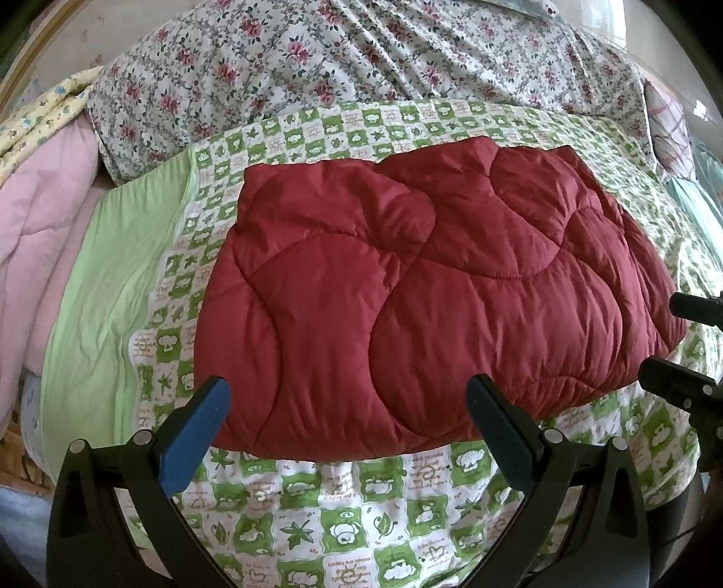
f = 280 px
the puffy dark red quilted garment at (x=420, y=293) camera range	181 millimeters
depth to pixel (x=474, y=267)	180 millimeters
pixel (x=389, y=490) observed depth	202 millimeters
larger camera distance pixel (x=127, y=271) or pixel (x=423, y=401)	pixel (x=127, y=271)
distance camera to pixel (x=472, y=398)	94 millimeters
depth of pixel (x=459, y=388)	149 millimeters
